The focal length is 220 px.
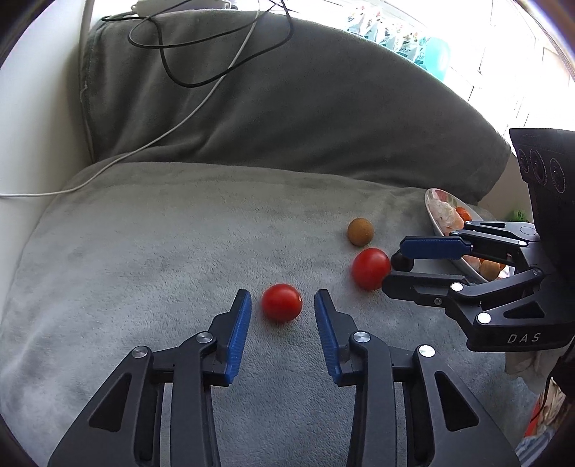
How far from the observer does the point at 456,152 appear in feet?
0.97

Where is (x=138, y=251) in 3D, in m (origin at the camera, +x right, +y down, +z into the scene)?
(-0.112, 0.010, 0.144)

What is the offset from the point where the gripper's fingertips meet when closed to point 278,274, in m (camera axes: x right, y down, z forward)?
(-0.003, -0.009, 0.030)

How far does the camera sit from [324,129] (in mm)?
261

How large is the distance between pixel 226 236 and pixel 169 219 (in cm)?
5.4

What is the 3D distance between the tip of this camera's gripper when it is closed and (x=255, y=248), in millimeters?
54

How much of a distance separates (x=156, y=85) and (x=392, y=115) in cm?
30.9

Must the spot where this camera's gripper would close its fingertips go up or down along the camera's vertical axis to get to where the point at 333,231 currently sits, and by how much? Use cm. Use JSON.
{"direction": "up", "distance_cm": 4.1}

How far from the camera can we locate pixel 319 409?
0.10 meters

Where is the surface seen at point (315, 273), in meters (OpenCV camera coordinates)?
(0.025, 0.027, 0.168)

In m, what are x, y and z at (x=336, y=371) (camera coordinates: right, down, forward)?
(0.019, 0.046, 0.066)

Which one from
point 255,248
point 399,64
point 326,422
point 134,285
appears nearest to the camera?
point 326,422

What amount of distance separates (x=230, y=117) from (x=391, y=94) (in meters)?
0.22

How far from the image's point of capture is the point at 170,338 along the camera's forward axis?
0.11 meters

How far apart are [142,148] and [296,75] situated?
20.7 cm

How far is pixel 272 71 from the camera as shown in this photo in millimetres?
198

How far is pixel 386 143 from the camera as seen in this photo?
283 millimetres

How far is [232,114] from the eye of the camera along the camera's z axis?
232mm

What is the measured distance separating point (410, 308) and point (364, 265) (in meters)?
0.06

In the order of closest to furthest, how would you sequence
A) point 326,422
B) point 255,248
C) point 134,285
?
point 326,422 < point 134,285 < point 255,248

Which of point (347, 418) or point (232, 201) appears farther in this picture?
point (232, 201)

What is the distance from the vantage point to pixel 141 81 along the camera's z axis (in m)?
0.17

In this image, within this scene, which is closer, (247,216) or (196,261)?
(196,261)

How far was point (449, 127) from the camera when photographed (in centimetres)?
25.9

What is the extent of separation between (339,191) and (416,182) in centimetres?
19.8

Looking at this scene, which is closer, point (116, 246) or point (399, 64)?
point (116, 246)

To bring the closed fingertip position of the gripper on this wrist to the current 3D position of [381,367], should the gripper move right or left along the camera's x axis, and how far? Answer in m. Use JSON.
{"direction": "right", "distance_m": 0.033}
